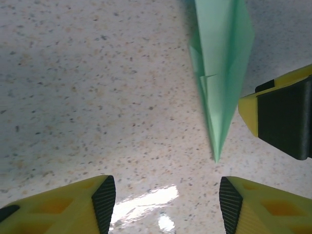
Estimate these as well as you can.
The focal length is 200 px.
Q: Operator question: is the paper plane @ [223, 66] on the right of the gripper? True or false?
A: True.
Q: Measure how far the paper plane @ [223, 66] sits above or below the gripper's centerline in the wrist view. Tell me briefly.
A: 1.8cm up.
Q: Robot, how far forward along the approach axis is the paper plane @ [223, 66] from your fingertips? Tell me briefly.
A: Close to 15.3cm.
